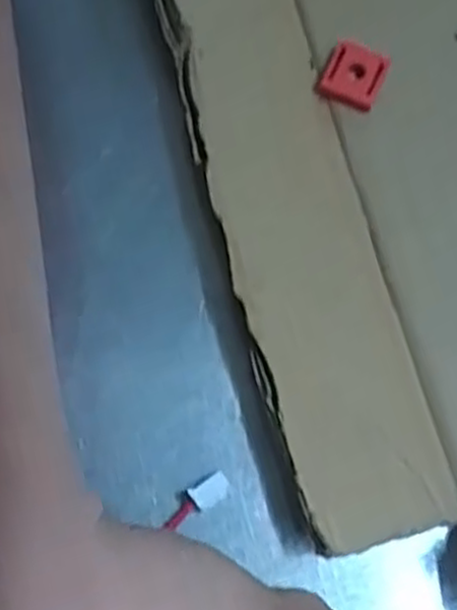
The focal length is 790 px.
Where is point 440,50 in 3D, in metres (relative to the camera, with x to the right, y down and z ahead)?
(0.050, -0.060, 0.193)

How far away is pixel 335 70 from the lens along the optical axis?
0.186 metres

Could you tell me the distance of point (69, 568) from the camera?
10.1 cm

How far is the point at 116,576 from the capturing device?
0.342ft

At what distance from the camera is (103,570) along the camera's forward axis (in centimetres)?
10.4

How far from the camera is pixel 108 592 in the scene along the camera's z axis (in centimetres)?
10.3

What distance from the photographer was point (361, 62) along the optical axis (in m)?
0.187

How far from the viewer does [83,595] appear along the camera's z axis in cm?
10.1

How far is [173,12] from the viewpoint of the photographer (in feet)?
0.597

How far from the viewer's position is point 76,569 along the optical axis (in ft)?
0.334

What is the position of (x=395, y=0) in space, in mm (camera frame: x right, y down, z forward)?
(39, -71, 193)
